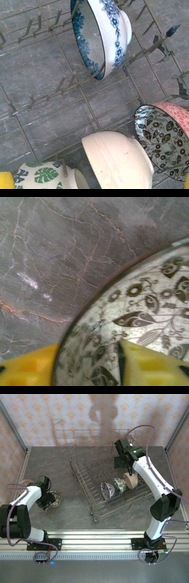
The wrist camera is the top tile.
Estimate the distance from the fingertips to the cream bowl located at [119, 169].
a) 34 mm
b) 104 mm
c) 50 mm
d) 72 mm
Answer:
b)
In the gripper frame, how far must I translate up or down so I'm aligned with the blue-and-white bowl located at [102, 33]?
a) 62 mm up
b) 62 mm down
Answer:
a)
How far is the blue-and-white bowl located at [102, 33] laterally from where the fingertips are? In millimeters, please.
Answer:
3 mm right
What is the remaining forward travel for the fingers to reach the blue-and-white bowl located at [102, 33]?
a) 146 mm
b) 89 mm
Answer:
a)
